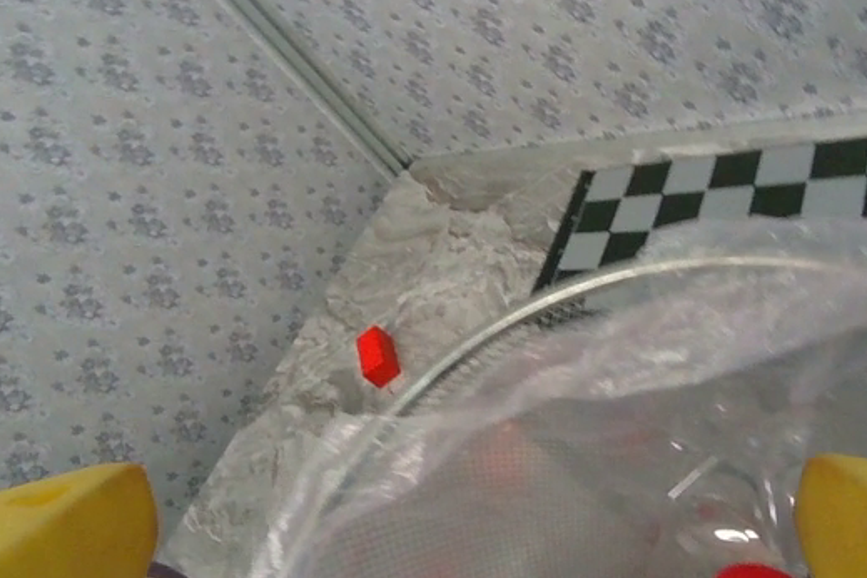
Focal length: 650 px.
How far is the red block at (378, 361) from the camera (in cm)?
70.5
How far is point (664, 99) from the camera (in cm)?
67.4
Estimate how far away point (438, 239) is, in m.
0.804
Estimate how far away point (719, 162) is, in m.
0.555
